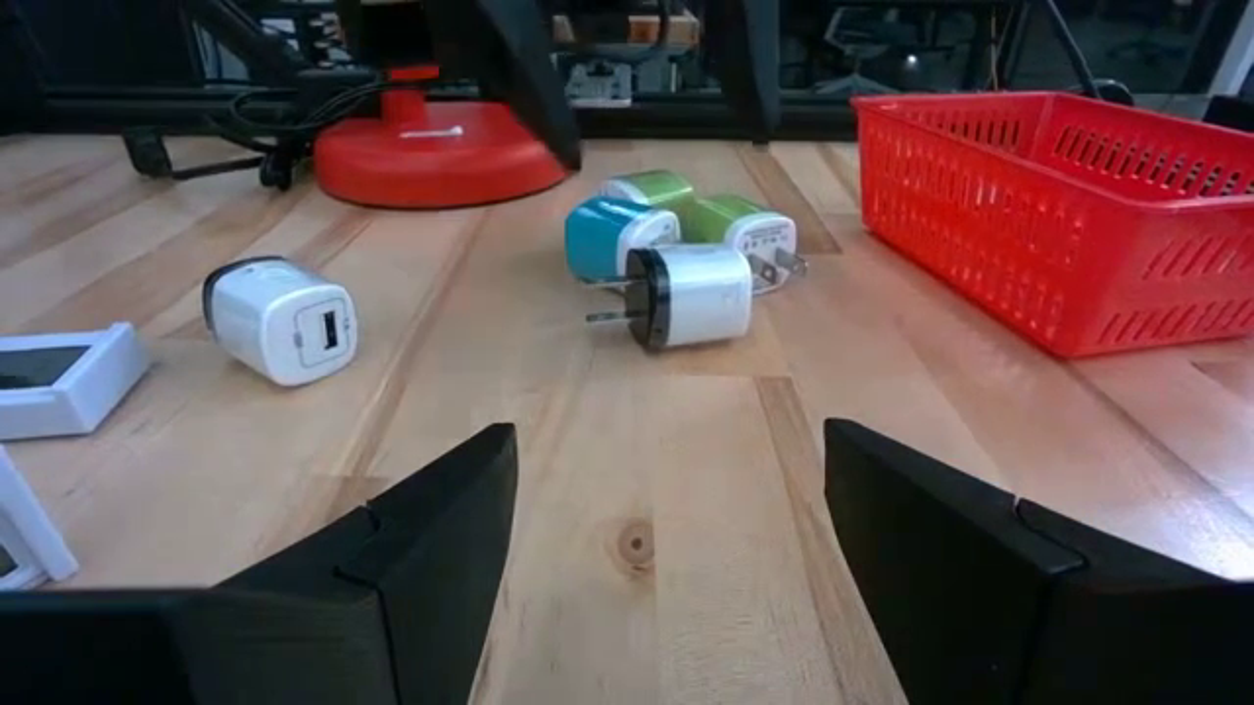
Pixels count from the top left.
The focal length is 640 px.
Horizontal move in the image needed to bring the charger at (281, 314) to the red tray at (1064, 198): right.
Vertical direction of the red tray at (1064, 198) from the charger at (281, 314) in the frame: up
